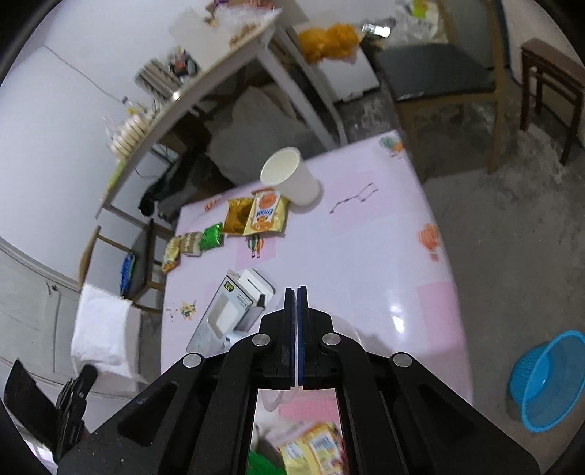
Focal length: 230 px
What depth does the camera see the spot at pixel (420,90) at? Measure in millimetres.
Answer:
around 449 millimetres
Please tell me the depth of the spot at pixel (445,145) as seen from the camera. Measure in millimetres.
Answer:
around 763 millimetres
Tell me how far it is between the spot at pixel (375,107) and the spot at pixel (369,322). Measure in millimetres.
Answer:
around 1187 millimetres
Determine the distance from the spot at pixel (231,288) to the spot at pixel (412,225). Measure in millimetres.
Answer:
around 316 millimetres
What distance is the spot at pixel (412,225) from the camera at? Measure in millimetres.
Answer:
around 295 millimetres
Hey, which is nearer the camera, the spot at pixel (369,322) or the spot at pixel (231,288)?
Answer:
the spot at pixel (369,322)
